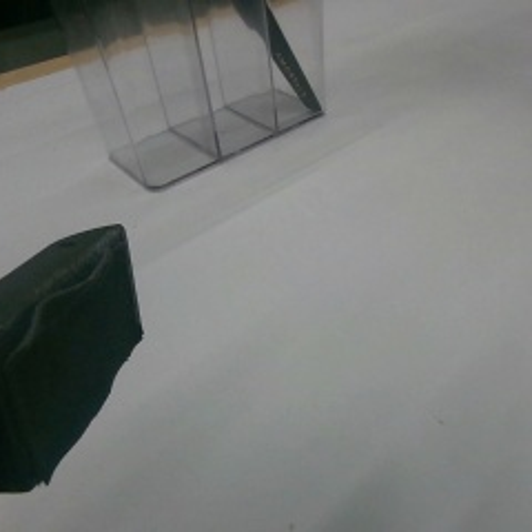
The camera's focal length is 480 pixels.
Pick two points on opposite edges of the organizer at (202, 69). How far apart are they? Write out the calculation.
Physical size ~ 13.6 cm
Edge pixels: (87, 94), (322, 94)
Size in pixels = 322 - 87 = 235 px
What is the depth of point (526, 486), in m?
0.14
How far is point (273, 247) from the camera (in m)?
0.22
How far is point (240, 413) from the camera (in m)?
0.16
